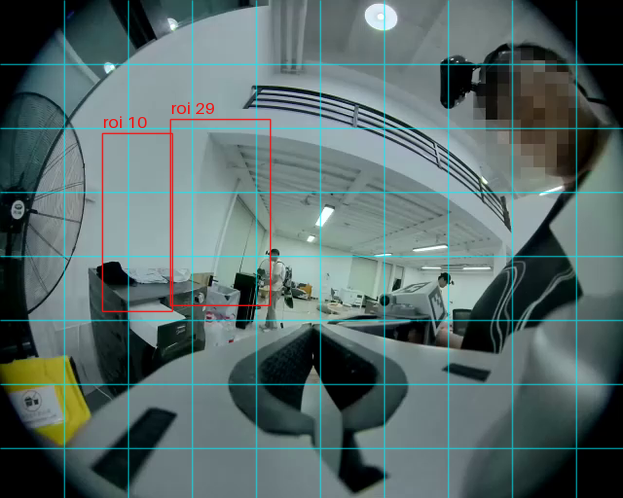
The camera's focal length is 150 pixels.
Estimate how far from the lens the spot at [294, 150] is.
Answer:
roughly 1.58 m
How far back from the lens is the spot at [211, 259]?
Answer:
roughly 2.26 m
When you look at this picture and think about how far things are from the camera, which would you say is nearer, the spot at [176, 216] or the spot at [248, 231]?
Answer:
the spot at [176, 216]
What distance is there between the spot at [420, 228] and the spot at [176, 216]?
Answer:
roughly 4.62 m
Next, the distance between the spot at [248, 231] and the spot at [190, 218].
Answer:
roughly 2.67 m
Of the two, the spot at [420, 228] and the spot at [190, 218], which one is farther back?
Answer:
the spot at [420, 228]
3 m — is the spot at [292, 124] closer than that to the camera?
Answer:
yep
